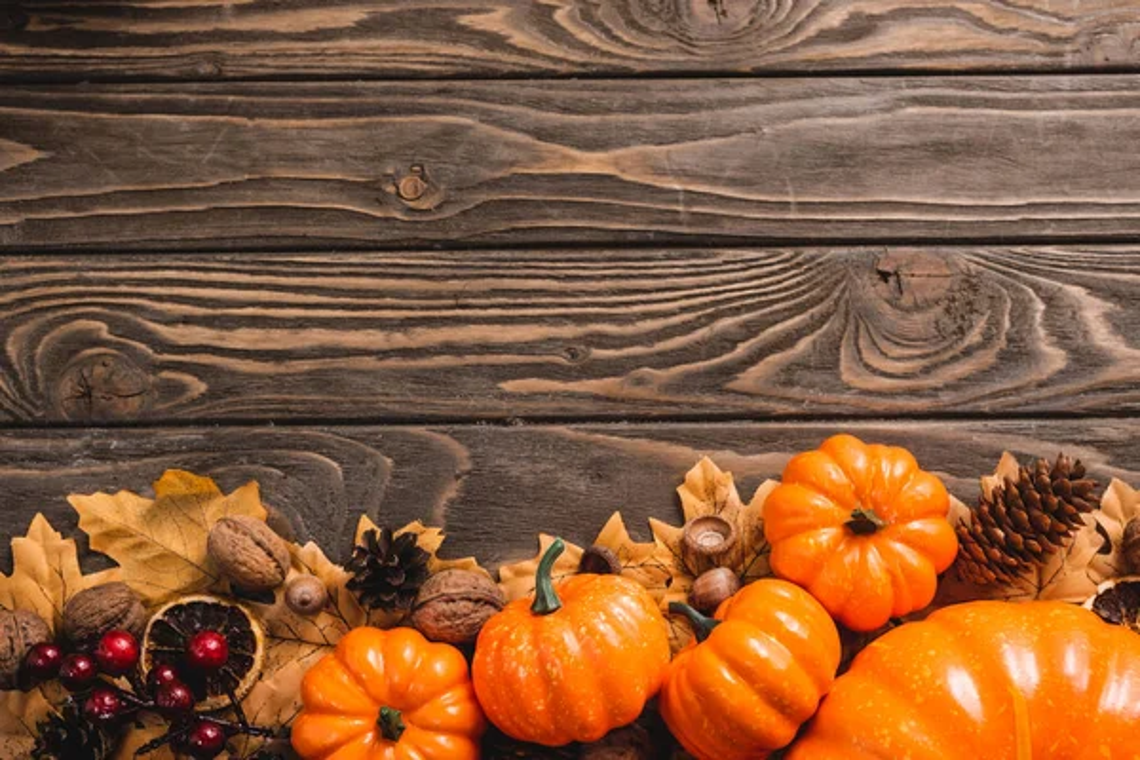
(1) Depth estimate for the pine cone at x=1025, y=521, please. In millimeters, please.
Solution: Looks like 684 millimeters.
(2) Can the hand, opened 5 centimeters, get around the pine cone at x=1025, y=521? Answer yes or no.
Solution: yes
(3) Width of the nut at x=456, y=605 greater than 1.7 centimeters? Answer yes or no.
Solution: yes
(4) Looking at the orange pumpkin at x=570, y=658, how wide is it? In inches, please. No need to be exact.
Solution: Probably around 3 inches.
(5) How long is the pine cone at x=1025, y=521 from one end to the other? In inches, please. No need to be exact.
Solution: About 3 inches, I think.
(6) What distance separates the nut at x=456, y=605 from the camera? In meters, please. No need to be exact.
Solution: 0.70 meters or so.
